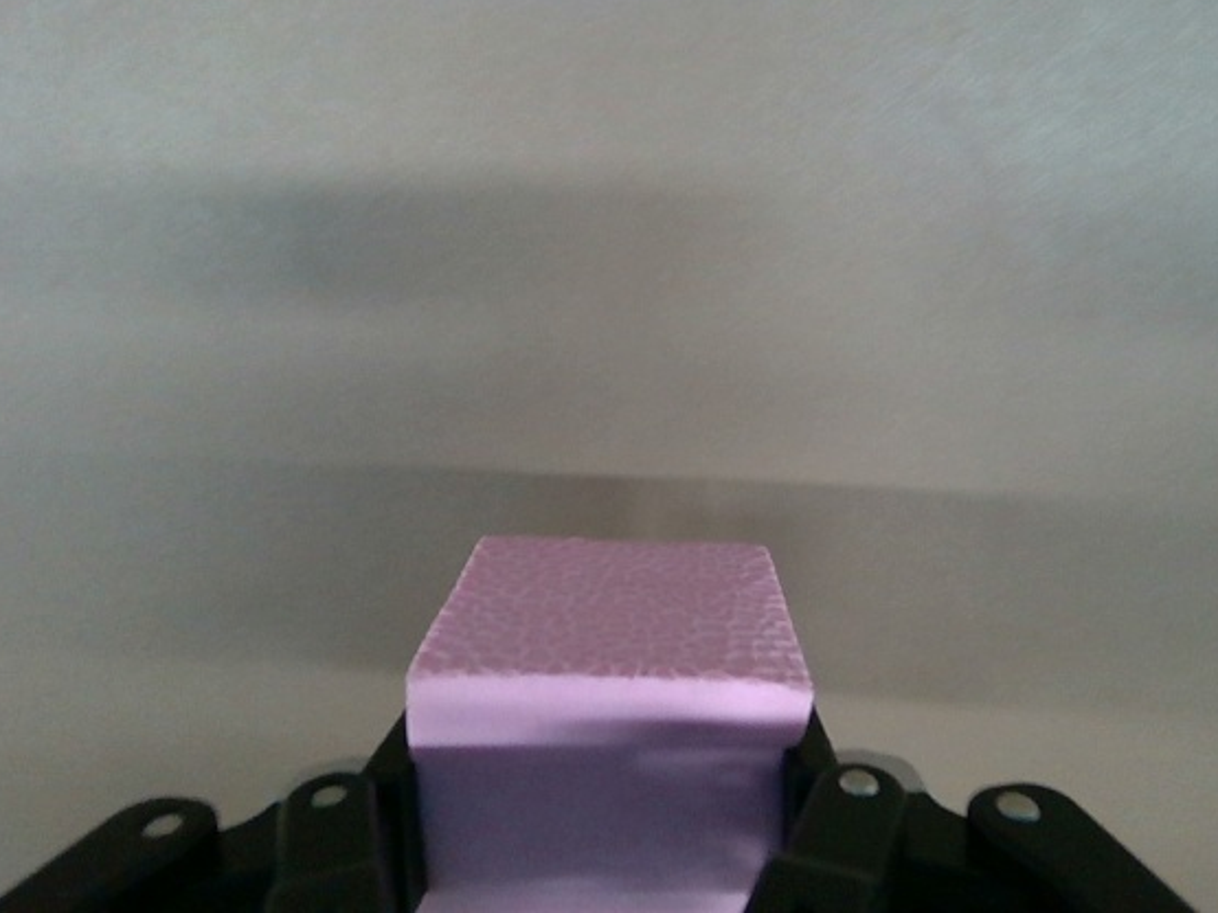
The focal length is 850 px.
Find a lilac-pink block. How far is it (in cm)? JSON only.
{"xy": [611, 694], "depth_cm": 11.8}
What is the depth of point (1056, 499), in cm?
22.7
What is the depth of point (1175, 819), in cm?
24.8
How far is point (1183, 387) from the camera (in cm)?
21.7
